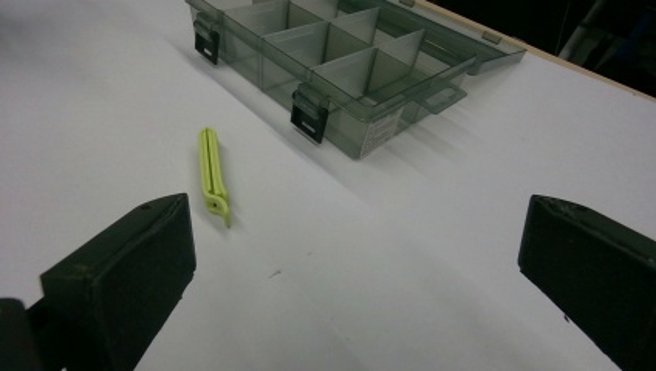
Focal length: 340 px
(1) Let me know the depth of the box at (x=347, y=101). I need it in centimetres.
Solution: 18.8 cm
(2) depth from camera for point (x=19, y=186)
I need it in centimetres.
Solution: 16.7 cm
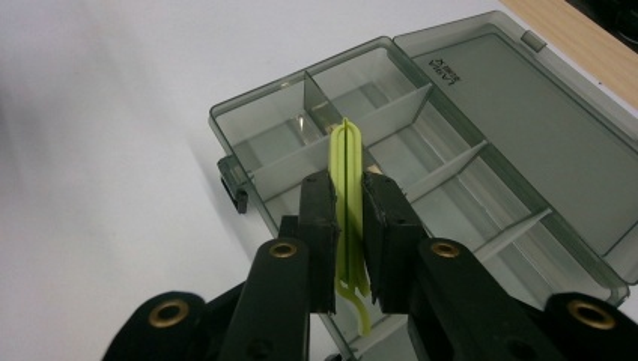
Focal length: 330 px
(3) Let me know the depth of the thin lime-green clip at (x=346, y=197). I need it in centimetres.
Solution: 8.7 cm
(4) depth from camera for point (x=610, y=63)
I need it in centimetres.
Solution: 28.9 cm
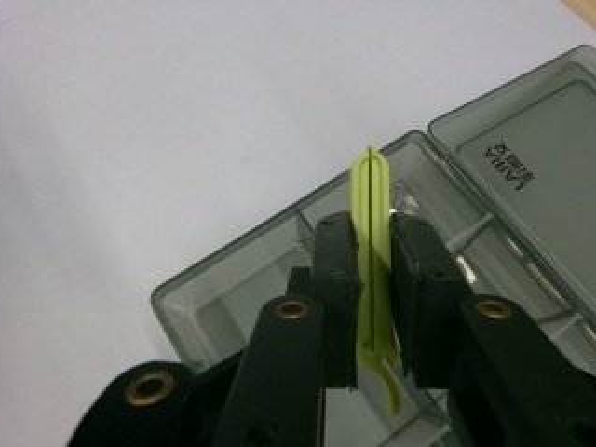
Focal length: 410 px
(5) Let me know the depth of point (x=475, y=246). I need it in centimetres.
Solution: 18.8 cm
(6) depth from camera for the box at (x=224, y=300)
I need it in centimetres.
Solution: 19.1 cm
